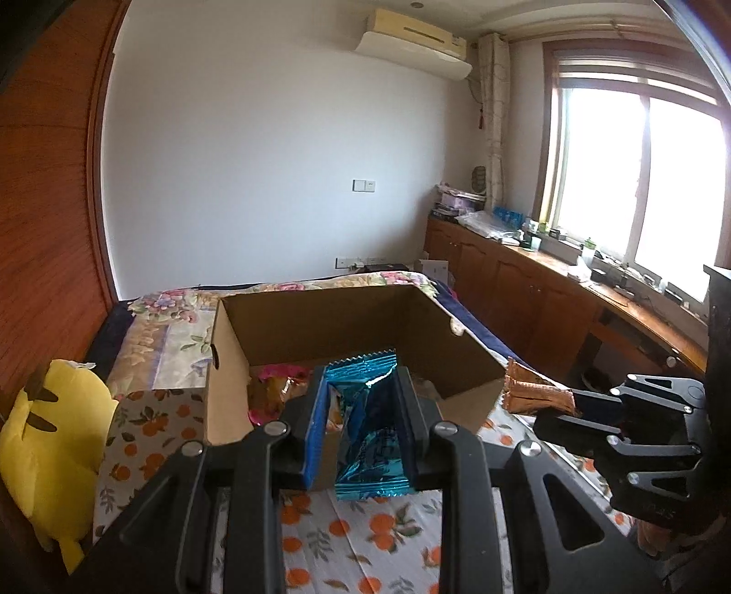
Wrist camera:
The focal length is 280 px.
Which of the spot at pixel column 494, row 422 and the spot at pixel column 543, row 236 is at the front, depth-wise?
The spot at pixel column 494, row 422
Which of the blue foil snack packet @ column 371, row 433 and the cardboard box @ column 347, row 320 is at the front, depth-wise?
The blue foil snack packet
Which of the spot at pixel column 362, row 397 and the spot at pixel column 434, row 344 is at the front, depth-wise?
The spot at pixel column 362, row 397
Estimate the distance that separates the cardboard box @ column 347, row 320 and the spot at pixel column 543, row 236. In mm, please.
1708 mm
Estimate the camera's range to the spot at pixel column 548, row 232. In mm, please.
1538 mm
